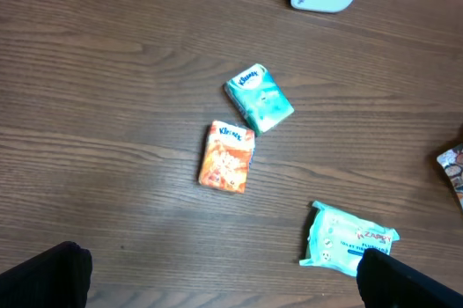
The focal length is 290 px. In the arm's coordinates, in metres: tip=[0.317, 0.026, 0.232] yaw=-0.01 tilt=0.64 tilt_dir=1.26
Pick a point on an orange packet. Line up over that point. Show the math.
Orange packet: pixel (230, 148)
Spot straight below the gripper: (174, 219)
Gap right in the image ≈ 0.056 m
Gap up in the image ≈ 0.080 m
Image right, in the arm's axes = (cos(yaw), sin(yaw)) = (cos(-0.01), sin(-0.01)) = (1.000, -0.010)
Image up, in the arm's axes = (-sin(yaw), cos(yaw)) = (0.010, 1.000)
Move = gap right × image right + gap up × image up = 0.056 × (1.000, -0.010) + 0.080 × (0.010, 1.000) = (0.057, 0.079) m
Goal = tip + move = (0.317, 0.026) + (0.057, 0.079) = (0.374, 0.105) m
Length of the move = √(0.057² + 0.079²) = 0.097 m
Lined up already (within 0.02 m)? 0.097 ≥ 0.02, so no
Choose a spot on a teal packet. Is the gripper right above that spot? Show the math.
Teal packet: pixel (342, 234)
Spot straight below the gripper: (174, 219)
Gap right in the image ≈ 0.200 m
Gap up in the image ≈ -0.016 m
Image right, in the arm's axes = (cos(yaw), sin(yaw)) = (cos(-0.01), sin(-0.01)) = (1.000, -0.010)
Image up, in the arm's axes = (-sin(yaw), cos(yaw)) = (0.010, 1.000)
Move = gap right × image right + gap up × image up = 0.200 × (1.000, -0.010) + (-0.016) × (0.010, 1.000) = (0.200, -0.018) m
Goal = tip + move = (0.317, 0.026) + (0.200, -0.018) = (0.517, 0.008) m
Length of the move = √(0.200² + (-0.018)²) = 0.201 m
Lined up (within 0.02 m)? 0.201 ≥ 0.02, so no
